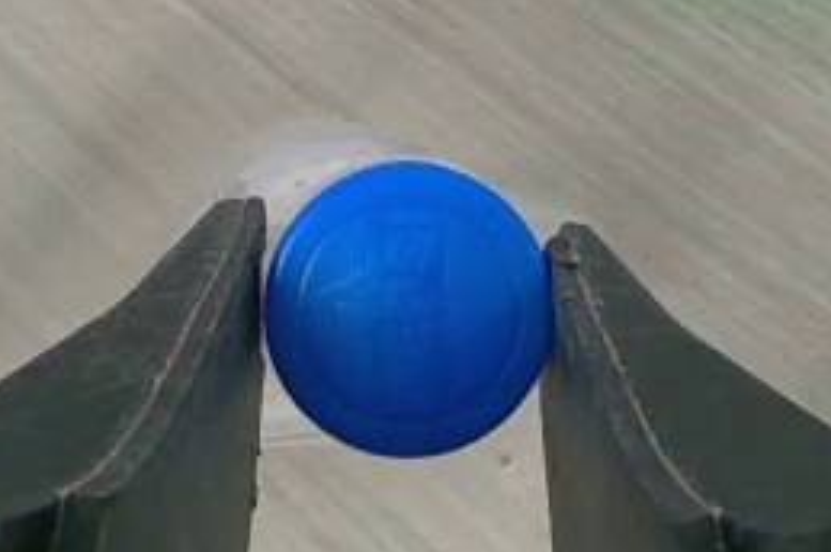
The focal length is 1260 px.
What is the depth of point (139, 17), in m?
0.47
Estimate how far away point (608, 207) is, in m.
0.41
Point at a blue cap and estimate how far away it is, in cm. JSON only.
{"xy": [405, 280], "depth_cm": 12.4}
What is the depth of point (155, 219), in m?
0.44
